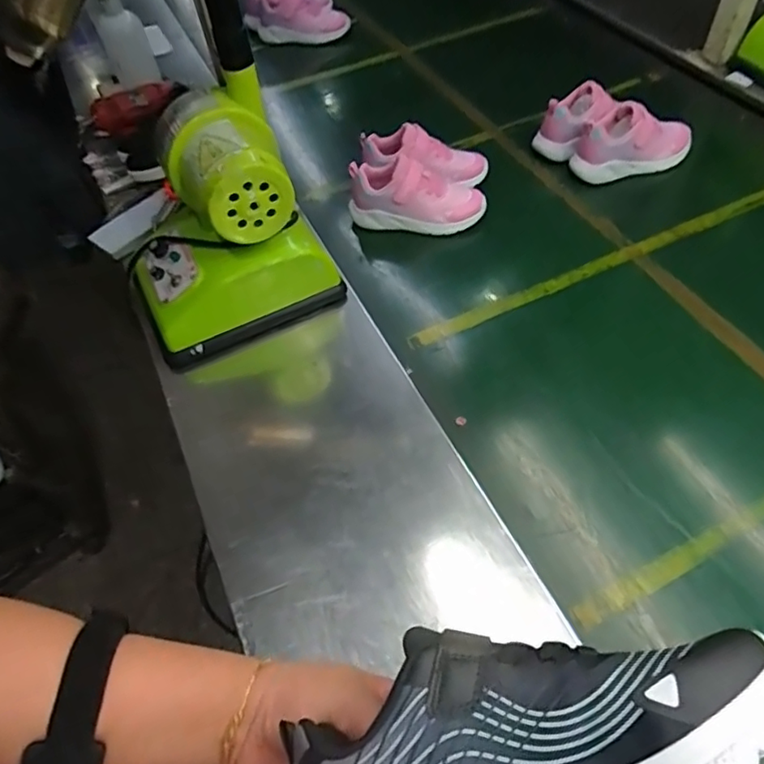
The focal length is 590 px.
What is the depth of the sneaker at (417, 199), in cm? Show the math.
Edge pixels: (351, 190), (486, 201)
True span parallel to the image plane ≈ 19.8 cm
Span in the image = sqrt((486 - 351)^2 + (201 - 190)^2) = 135 px
Distance from the camera = focal length * true span / span in the image = 590 * 19.8 / 135 = 86.5 cm
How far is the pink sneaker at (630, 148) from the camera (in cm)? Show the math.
Edge pixels: (569, 159), (691, 133)
True span parallel to the image plane ≈ 19.0 cm
Span in the image = sqrt((691 - 569)^2 + (159 - 133)^2) = 125 px
Distance from the camera = focal length * true span / span in the image = 590 * 19.0 / 125 = 89.7 cm
